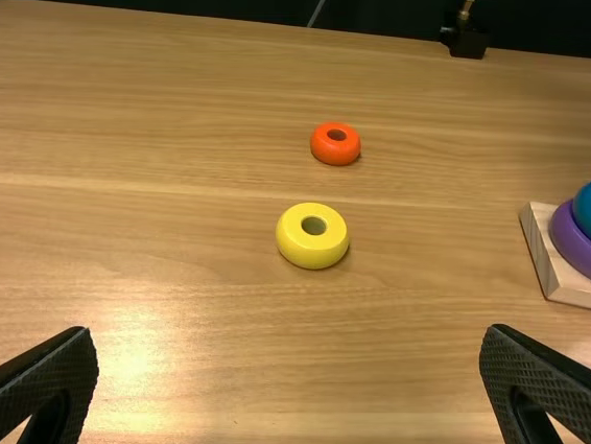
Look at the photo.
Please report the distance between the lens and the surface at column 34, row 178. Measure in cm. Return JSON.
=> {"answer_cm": 29.0}
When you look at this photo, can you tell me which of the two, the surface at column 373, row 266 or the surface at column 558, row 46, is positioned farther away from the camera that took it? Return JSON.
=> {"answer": "surface at column 558, row 46"}
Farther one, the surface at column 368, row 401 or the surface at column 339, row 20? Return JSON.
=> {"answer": "surface at column 339, row 20"}
